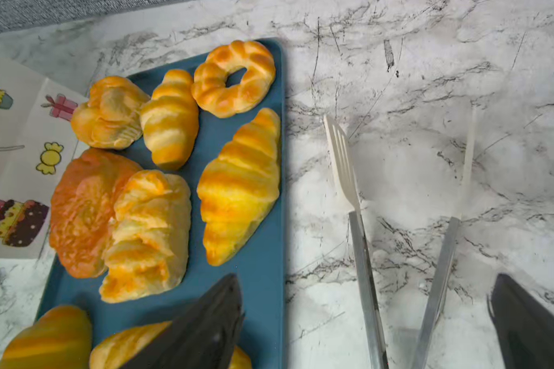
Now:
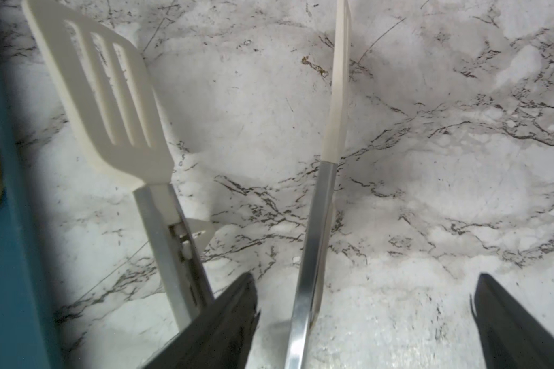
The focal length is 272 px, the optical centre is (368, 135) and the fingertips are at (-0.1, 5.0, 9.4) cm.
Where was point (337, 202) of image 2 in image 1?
[454, 252]
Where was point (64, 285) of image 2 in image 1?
[289, 262]
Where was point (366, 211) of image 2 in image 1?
[474, 264]
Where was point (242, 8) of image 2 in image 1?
[404, 119]
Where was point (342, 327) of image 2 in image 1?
[450, 349]
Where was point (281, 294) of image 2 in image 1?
[408, 307]
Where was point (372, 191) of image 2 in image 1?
[480, 250]
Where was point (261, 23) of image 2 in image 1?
[414, 129]
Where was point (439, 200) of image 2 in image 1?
[535, 270]
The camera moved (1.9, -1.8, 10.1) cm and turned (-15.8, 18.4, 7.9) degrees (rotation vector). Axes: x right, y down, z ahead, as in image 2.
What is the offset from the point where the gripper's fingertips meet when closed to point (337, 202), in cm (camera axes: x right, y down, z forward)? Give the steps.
Same point in image 1: (454, 252)
Lens distortion: small, but non-square pixels can throw off triangulation
Estimated depth ≈ 16.4 cm
Right of the camera ≈ -1.8 cm
Down from the camera ≈ 3.8 cm
From the fingertips = (right, down, depth) - fingertips = (-1.8, 3.8, 16.4) - (-0.1, 5.0, 9.4) = (-1.7, -1.2, 7.0) cm
Is that point where the fingertips would close? no
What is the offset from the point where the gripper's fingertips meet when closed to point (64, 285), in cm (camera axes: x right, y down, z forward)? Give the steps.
Same point in image 1: (289, 262)
Lens distortion: small
Corrected for the turn = (289, 262) rotated by (15.8, -18.4, -7.9) degrees = (210, 206)
Shift in x = 210 - 64 = 146 px
Pixels from centre = 210 - 368 = -158 px
Depth = (focal length * move right - pixels from centre * move ahead) / shift = (272 * 1.9 - (-158) * 10.1) / 146 = (516.8 - (-1595.8)) / 146 = 2112.6 / 146 = 14.5 cm
Right of the camera ≈ -16.2 cm
Down from the camera ≈ 7.5 cm
From the fingertips = (right, down, depth) - fingertips = (-16.2, 7.5, 14.5) - (-0.1, 5.0, 9.4) = (-16.1, 2.5, 5.1) cm
Is that point where the fingertips would close? no
